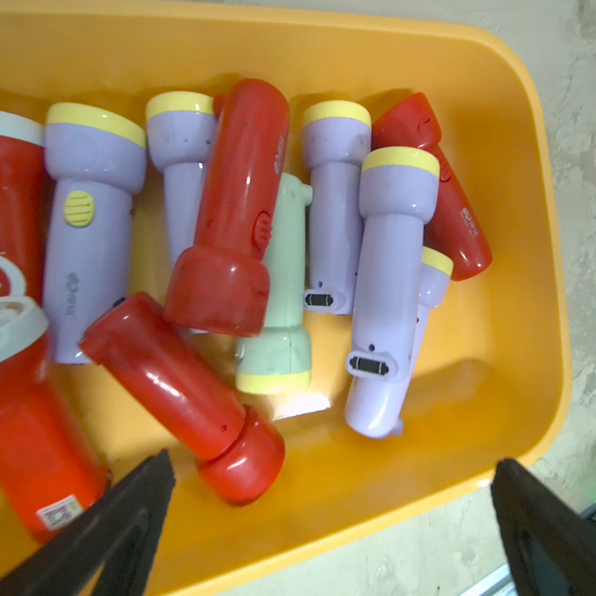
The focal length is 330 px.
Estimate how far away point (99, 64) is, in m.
0.160
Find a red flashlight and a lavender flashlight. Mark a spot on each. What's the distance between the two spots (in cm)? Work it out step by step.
Red flashlight: at (219, 288), depth ≈ 15.0 cm
Lavender flashlight: at (401, 170), depth ≈ 19.4 cm
Offset in the image plane ≈ 11.1 cm
Depth offset = 19.4 − 15.0 = 4.4 cm
Straight-line distance = √(offset in the image plane² + depth offset²) = √(11.1² + 4.4²) = 11.9 cm
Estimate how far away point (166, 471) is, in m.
0.092
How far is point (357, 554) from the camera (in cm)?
24.7
